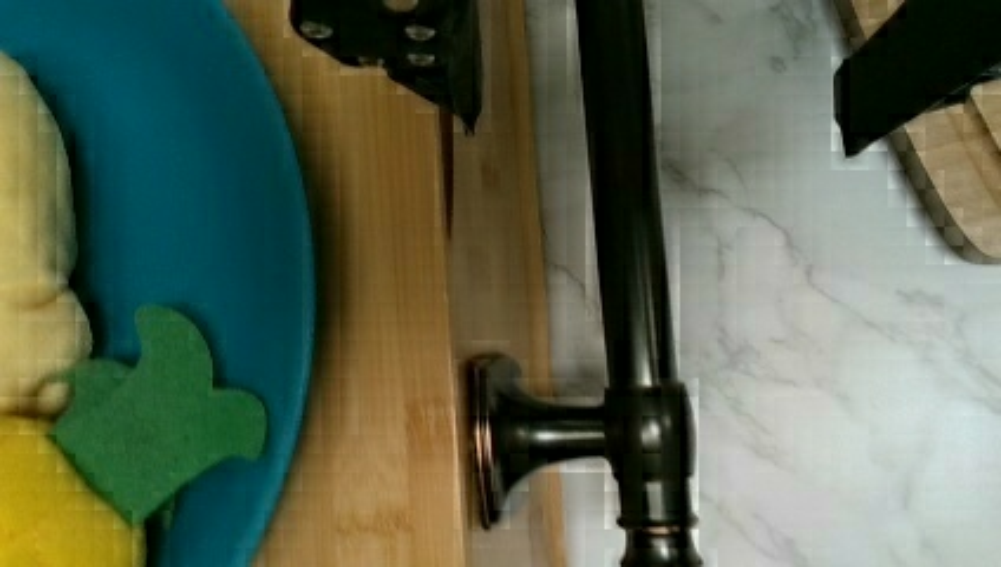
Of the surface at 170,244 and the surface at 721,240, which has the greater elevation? the surface at 170,244
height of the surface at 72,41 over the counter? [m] 0.143 m
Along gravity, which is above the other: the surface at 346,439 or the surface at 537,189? the surface at 346,439
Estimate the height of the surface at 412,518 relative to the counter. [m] 0.131 m
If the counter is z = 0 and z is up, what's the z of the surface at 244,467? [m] 0.148 m
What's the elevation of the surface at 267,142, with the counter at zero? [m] 0.152 m
